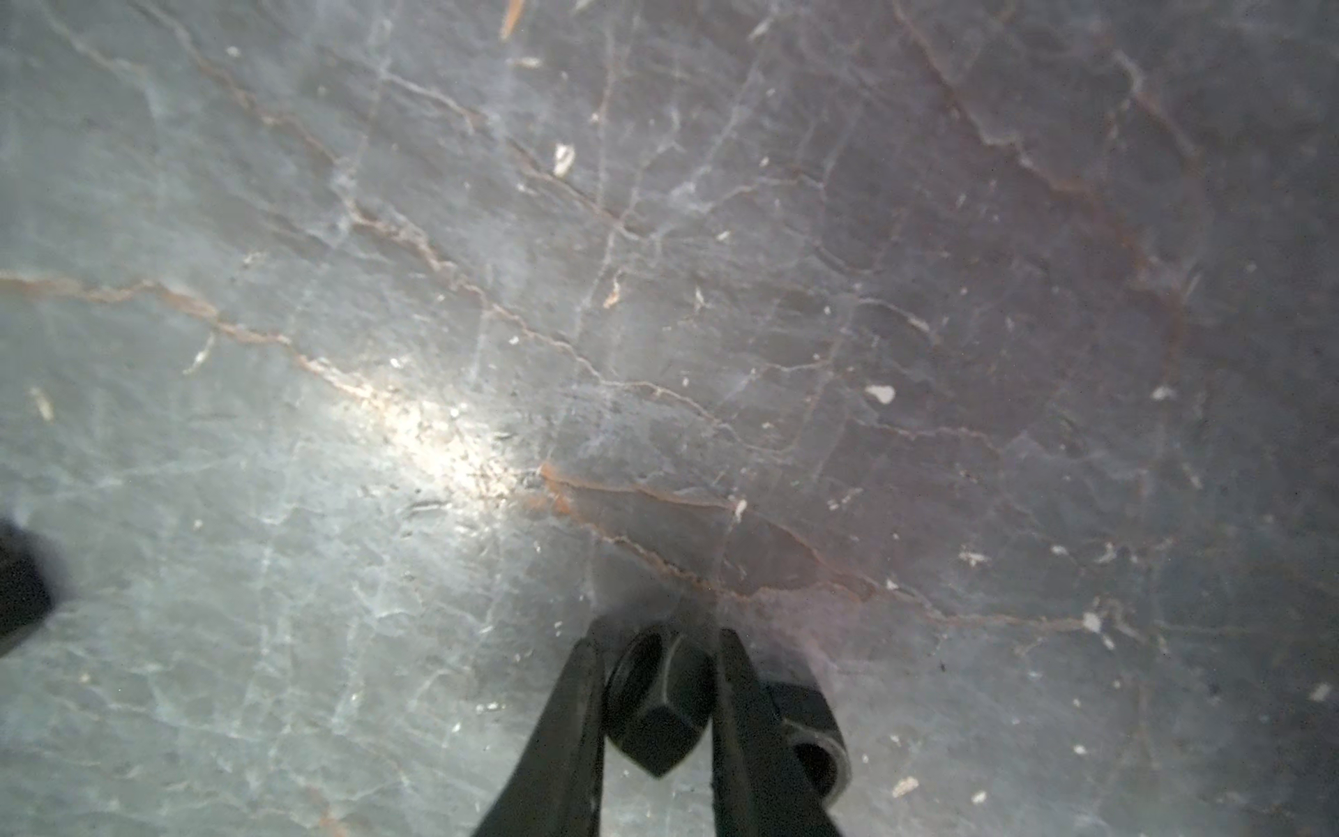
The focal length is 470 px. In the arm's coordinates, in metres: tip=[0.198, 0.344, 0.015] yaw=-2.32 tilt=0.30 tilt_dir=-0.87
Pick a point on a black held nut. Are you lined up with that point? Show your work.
Black held nut: pixel (657, 706)
Where the gripper would land: (653, 669)
Gap right in the image ≈ 0.000 m
Gap up in the image ≈ 0.004 m
Image right, in the arm's axes = (cos(yaw), sin(yaw)) = (cos(-2.32), sin(-2.32)) = (-0.681, -0.732)
Image up, in the arm's axes = (-sin(yaw), cos(yaw)) = (0.732, -0.681)
Move = gap right * image right + gap up * image up = 0.000 * (-0.681, -0.732) + 0.004 * (0.732, -0.681) = (0.003, -0.003) m
Target = tip + move = (0.198, 0.344) + (0.003, -0.003) = (0.201, 0.341) m
Length of the move = sqrt(0.003^2 + (-0.003)^2) = 0.004 m
Lined up (within 0.02 m)? 0.004 < 0.02, so yes
